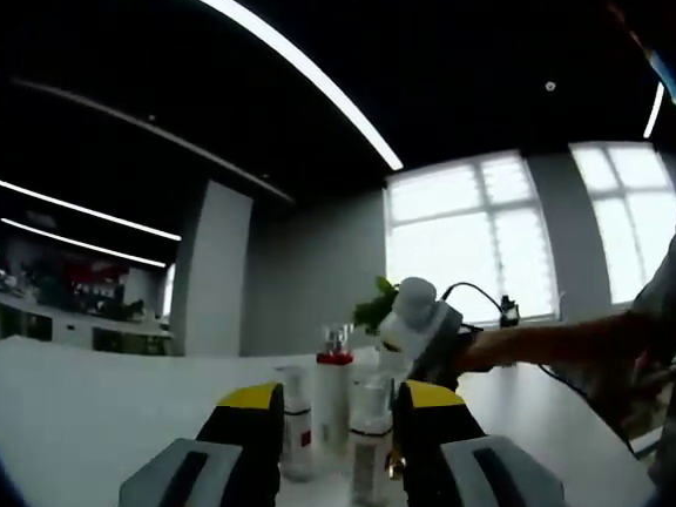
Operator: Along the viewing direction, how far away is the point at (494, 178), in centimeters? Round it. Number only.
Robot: 219
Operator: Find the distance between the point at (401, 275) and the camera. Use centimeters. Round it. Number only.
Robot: 255
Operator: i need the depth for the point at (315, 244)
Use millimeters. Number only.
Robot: 3250
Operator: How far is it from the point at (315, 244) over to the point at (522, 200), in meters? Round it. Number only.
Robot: 2.55
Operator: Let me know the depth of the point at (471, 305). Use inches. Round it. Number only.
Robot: 82
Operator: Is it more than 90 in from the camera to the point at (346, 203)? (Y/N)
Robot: Y
